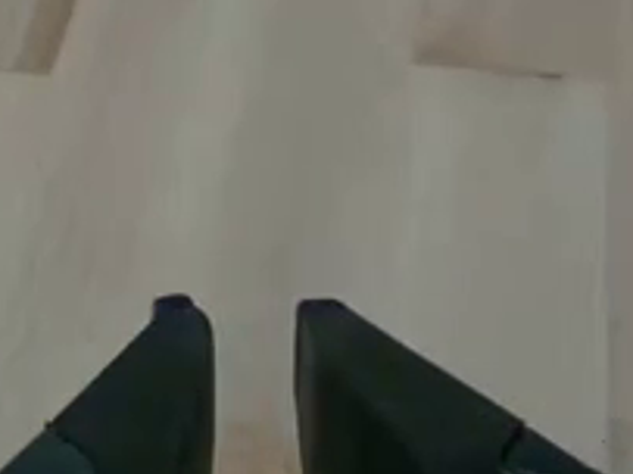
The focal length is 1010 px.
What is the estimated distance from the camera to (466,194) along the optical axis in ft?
0.736

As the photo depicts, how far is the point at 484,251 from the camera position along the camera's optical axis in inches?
8.57

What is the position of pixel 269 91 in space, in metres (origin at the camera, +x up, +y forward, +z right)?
(0.035, 0.240, -0.012)

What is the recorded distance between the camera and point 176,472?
0.070m

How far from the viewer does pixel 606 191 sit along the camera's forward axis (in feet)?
0.734

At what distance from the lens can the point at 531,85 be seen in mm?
238

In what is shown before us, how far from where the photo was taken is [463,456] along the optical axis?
74mm

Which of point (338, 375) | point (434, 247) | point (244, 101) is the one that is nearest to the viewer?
point (338, 375)

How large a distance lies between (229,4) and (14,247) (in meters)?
0.084

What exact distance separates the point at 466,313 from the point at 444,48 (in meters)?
0.069

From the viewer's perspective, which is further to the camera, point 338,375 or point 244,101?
point 244,101

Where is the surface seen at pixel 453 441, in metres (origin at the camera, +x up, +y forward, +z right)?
(-0.015, 0.076, 0.010)

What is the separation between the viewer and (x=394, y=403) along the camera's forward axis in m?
0.083

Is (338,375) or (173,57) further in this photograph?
(173,57)

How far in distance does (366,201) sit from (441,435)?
0.488 ft

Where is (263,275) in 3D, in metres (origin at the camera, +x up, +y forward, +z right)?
(-0.008, 0.216, -0.012)

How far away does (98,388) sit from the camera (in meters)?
0.082

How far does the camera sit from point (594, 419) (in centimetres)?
20.0

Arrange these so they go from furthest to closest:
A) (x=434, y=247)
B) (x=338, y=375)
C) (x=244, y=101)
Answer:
(x=244, y=101)
(x=434, y=247)
(x=338, y=375)

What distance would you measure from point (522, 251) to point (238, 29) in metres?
0.088

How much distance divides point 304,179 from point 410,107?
0.100 ft

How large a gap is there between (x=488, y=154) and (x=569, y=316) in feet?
0.133
